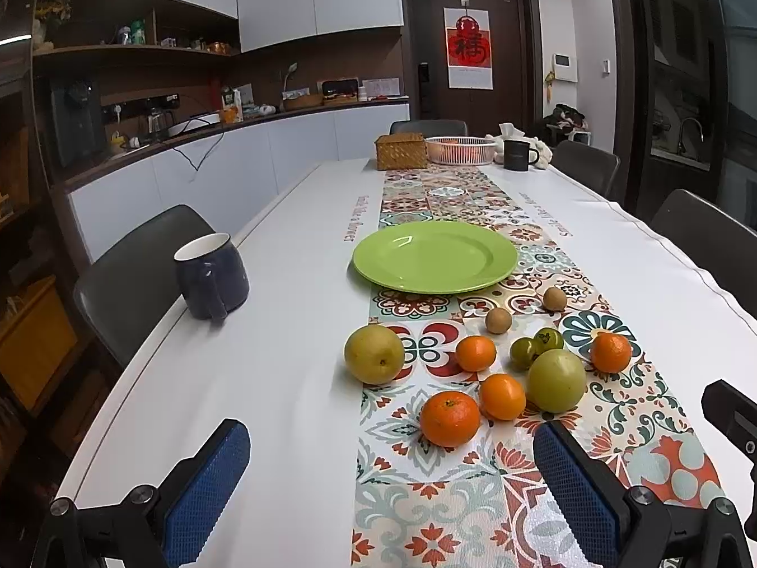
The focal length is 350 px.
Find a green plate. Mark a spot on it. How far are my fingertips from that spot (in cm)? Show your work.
Where the fingertips would meet: at (390, 414), depth ≈ 13.1 cm
Green plate: at (440, 258), depth ≈ 46.5 cm
Forward = object depth - fingertip depth = 46.5 - 13.1 = 33.4 cm
Right of the fingertips ≈ 6.7 cm
Down from the fingertips ≈ -12.6 cm
Straight-line distance = √(forward² + right² + down²) = √(33.4² + 6.7² + (-12.6)²) = 36.3 cm
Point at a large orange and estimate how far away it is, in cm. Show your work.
Pixel: (449, 415)
Edge pixels: (422, 432), (476, 405)
Apparent size = √((476 - 422)² + (432 - 405)²) = 60 px
Real size ≈ 4.1 cm
Depth = focal length × real size / apparent size = 350 × 4.1 / 60 = 23.9 cm
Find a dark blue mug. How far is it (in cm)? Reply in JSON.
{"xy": [210, 269], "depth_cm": 35.3}
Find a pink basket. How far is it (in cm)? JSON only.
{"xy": [443, 149], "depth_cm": 102.3}
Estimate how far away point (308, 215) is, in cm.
69.5
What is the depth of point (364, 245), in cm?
48.2
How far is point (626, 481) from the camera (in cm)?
18.8
